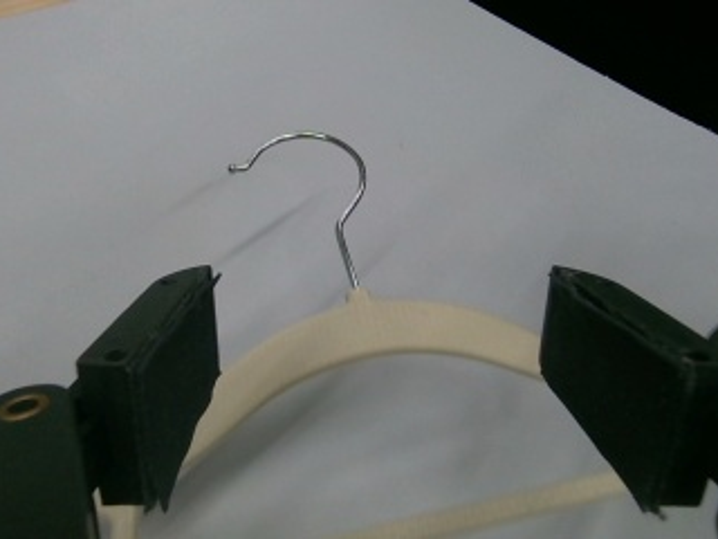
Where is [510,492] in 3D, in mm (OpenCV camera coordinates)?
(54, 81, 178)

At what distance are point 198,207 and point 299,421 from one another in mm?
111

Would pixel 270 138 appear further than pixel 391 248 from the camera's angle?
Yes

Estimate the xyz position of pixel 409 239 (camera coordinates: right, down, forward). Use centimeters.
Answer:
(2.5, -1.5, 24.3)

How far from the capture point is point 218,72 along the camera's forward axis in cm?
29.0

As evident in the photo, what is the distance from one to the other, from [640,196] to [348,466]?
0.819ft

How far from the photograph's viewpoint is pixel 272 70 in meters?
0.304

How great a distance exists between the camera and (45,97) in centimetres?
24.6

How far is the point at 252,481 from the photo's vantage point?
0.526ft

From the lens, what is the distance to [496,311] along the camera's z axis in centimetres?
22.8

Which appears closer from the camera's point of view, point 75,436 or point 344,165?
point 75,436

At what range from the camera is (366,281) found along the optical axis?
0.221m

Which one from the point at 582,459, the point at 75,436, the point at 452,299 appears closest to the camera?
the point at 75,436

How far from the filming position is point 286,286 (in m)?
0.210

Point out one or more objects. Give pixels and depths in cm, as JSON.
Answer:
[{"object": "hook", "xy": [362, 167], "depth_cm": 25.9}]

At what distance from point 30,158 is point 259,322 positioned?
13.8cm

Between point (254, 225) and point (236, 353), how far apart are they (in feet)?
0.218

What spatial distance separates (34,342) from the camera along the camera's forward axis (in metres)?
0.170
